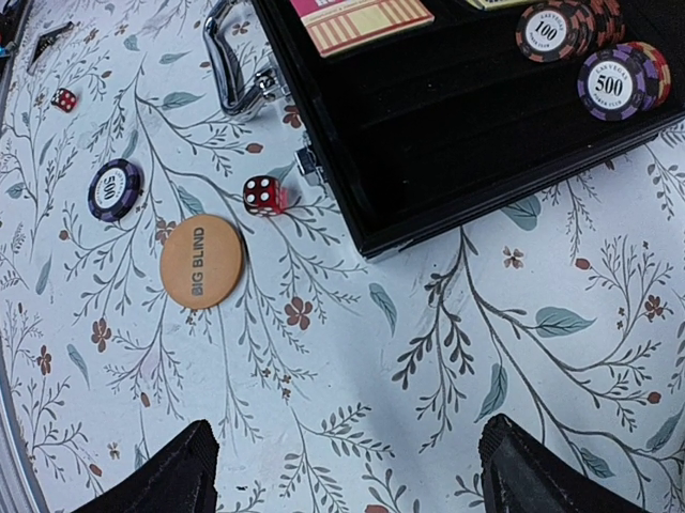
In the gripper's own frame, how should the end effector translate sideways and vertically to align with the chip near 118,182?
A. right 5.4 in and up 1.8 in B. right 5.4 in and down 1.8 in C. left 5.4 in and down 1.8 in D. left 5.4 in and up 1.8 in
D
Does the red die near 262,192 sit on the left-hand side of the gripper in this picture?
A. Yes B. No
A
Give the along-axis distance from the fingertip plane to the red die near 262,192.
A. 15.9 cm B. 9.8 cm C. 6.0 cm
B
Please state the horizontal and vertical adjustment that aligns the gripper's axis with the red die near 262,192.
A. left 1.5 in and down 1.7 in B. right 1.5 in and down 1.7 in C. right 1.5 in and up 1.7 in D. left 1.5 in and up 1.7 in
D
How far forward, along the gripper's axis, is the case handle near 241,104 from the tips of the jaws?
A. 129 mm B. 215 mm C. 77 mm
A
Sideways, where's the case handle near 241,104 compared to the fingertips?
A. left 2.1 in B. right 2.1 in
A
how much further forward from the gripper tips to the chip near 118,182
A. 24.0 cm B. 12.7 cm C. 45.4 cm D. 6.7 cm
B
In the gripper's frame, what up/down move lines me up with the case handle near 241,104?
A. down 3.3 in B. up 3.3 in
B
